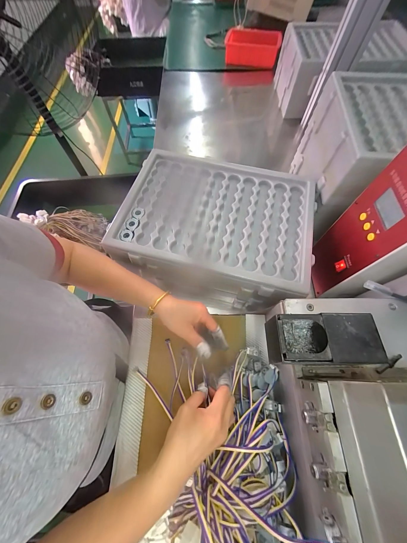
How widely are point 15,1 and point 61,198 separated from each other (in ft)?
1.84

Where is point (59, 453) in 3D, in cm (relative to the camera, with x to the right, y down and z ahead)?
(-12.7, 16.0, 17.6)

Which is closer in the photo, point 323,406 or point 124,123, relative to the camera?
point 323,406

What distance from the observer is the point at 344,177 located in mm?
373

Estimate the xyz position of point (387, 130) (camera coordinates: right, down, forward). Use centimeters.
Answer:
(37.1, -28.5, 40.5)

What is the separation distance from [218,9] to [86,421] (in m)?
2.34

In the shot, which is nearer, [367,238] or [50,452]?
[50,452]

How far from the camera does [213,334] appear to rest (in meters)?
0.33

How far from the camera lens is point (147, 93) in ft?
4.59

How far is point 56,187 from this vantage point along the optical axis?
876 mm

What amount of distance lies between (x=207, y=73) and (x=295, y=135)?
0.64 meters

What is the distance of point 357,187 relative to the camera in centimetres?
38.3

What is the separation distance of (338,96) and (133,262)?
22.10 inches

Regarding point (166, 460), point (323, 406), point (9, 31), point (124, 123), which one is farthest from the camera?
point (124, 123)

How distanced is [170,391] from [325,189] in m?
0.51

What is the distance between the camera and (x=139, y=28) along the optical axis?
1632 mm

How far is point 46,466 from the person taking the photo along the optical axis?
16.7 centimetres

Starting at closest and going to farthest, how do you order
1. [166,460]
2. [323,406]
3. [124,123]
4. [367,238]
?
[323,406]
[166,460]
[367,238]
[124,123]

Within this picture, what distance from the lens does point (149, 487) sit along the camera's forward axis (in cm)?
22.3

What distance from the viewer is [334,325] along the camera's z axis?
9.13 inches

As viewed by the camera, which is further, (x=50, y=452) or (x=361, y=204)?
(x=361, y=204)

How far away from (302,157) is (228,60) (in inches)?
35.20

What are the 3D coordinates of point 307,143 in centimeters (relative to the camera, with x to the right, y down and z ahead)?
(28.7, -35.2, 55.1)
